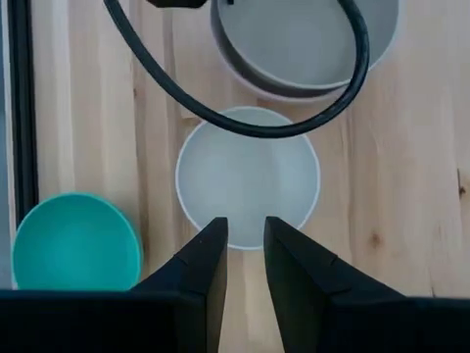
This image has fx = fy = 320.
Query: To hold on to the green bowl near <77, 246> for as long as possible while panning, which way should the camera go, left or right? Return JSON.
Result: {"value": "left"}
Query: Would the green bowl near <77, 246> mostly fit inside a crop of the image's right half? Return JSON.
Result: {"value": "no"}
